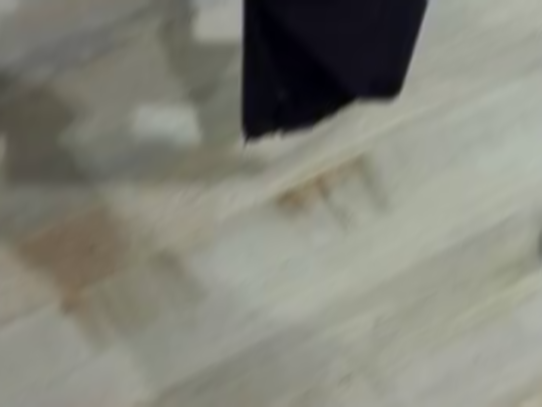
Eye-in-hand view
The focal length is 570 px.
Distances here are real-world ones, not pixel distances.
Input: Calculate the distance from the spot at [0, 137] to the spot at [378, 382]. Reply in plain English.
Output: About 32.2 centimeters, straight-line.
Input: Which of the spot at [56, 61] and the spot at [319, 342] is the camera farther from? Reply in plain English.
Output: The spot at [319, 342] lies farther out.
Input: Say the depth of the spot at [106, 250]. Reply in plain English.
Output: Looks like 39.0 centimeters.
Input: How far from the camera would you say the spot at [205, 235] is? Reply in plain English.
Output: 39.9 centimeters.
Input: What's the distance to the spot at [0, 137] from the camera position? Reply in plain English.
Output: I'd estimate 36.8 centimeters.
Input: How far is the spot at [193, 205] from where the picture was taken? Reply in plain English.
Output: About 39.5 centimeters from the camera.
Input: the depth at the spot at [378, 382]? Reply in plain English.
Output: I'd estimate 43.5 centimeters.
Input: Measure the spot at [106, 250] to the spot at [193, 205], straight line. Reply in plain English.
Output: About 6.8 centimeters, straight-line.
